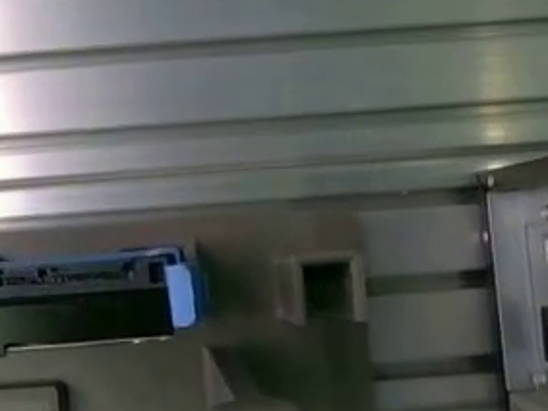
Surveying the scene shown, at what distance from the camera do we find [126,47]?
0.364m

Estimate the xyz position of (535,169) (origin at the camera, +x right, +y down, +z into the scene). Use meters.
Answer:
(0.103, -0.015, 0.325)

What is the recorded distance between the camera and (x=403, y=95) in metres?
0.383

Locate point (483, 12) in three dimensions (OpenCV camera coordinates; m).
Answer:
(0.100, -0.094, 0.391)

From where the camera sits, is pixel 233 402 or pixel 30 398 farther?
pixel 30 398

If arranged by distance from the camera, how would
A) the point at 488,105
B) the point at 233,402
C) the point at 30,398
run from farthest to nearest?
the point at 488,105 → the point at 30,398 → the point at 233,402

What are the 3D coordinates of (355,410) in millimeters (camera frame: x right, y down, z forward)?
(36, 94, 365)

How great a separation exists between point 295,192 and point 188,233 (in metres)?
0.055

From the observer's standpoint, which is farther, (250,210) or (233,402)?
(250,210)

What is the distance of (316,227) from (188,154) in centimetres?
6.9

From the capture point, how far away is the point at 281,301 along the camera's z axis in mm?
353

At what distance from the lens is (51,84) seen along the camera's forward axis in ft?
1.172

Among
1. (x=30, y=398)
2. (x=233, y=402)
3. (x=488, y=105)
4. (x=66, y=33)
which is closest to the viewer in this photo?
(x=233, y=402)

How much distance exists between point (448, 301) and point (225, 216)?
11.2 cm

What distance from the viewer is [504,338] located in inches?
14.59

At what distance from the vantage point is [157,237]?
1.172 feet

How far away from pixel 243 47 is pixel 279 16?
0.077 ft

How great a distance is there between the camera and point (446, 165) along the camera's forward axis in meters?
0.383

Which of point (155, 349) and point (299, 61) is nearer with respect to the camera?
point (155, 349)

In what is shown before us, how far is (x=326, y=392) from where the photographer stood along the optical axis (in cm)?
36.3

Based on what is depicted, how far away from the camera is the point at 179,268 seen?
0.199m

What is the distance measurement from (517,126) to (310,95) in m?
0.101

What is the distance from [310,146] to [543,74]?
0.389ft
